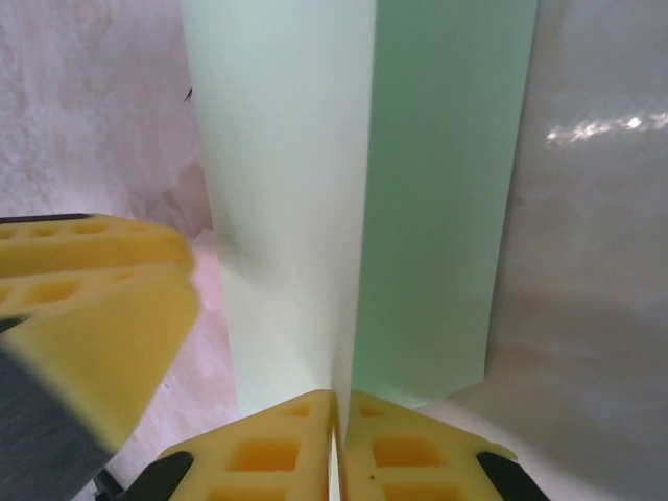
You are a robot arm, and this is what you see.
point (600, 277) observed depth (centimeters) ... 6.7
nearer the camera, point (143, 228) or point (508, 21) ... point (508, 21)
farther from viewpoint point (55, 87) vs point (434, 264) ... point (55, 87)
